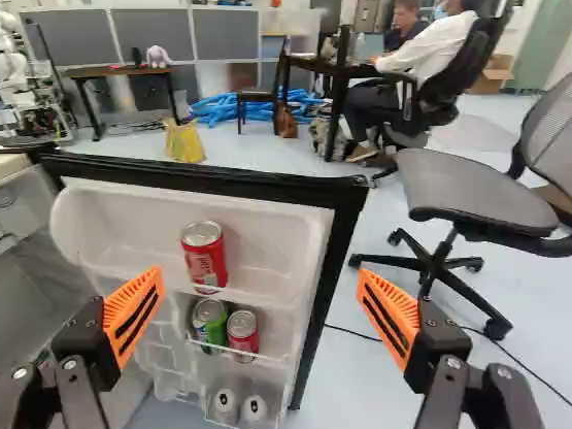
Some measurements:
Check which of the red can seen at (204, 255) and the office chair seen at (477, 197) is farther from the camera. the office chair
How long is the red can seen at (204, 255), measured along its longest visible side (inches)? around 3.7 in
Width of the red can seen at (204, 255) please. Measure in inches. around 2.2 in
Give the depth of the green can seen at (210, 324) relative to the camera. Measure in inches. around 17.3 in
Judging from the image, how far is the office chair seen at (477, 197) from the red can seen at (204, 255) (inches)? around 34.3 in
